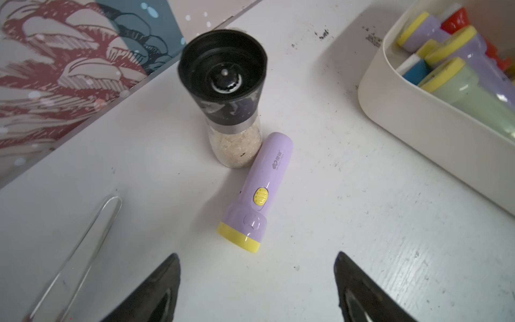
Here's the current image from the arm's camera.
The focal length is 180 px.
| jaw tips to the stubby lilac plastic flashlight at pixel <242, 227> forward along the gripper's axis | 0.058 m. |
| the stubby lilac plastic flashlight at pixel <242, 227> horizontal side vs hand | Left. |
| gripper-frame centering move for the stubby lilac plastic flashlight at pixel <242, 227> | Left 0.013 m; down 0.040 m. |
